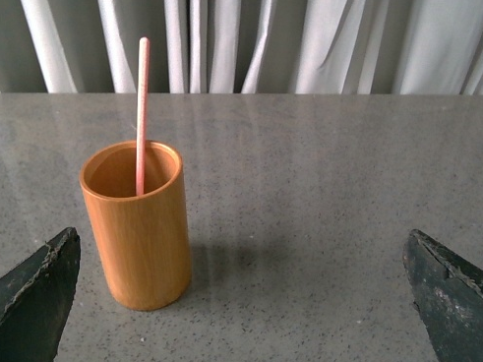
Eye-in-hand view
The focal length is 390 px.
Operator: How far is the chopstick at (142, 113) from where the picture was taken?
Robot: About 13.1 in from the camera.
Operator: what is distance of the holder at (138, 237) to the camera
Robot: I'd say 11.6 in.
Operator: The holder at (138, 237): how long?
Robot: Best guess, 5.9 in.
Operator: How wide does the hand have to open to take the holder at (138, 237)?
Robot: That'd be about 2.9 in.
